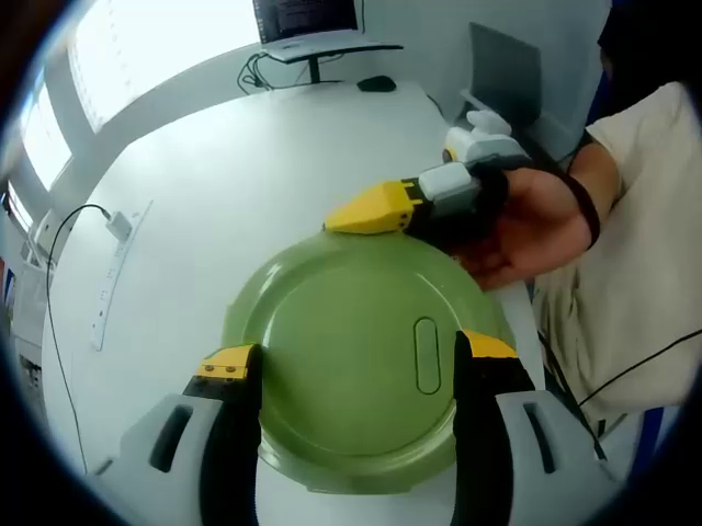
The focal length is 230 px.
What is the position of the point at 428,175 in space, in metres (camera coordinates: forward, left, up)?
(0.138, -0.044, 0.048)

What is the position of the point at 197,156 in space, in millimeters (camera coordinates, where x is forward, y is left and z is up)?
(357, 328, 193)

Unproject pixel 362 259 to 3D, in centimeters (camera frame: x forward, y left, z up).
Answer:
(13.7, -0.2, -0.5)

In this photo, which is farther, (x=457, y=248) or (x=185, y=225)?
(x=185, y=225)

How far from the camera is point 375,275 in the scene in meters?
0.13

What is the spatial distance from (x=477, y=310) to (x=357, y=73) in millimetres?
1040

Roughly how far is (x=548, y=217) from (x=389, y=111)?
0.39 meters

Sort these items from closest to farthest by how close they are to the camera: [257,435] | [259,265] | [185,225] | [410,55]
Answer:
[257,435], [259,265], [185,225], [410,55]

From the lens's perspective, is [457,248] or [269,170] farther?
[269,170]

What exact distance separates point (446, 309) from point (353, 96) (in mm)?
517

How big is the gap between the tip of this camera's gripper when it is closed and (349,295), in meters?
0.03

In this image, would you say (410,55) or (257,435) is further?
(410,55)

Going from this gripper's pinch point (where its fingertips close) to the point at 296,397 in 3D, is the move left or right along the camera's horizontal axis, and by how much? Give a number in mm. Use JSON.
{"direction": "left", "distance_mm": 30}

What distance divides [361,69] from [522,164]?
953mm

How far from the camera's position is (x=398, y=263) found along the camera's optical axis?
0.447 ft

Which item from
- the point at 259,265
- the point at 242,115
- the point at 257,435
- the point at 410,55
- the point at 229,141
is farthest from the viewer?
the point at 410,55

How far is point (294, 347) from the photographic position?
0.11 m

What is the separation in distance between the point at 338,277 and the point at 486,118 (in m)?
0.19

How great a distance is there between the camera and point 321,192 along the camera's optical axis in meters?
0.28

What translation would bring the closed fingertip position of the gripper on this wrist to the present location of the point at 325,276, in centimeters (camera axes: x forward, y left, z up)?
(0.9, 1.7, 3.6)

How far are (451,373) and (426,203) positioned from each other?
0.10 m

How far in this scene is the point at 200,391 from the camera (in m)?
0.06

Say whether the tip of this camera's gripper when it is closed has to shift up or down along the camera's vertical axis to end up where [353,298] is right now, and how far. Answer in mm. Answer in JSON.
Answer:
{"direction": "up", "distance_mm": 24}

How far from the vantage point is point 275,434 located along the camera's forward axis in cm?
8.5

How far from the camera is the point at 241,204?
271 mm

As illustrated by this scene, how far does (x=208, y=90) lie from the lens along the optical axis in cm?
79.3

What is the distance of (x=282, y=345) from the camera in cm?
11.4
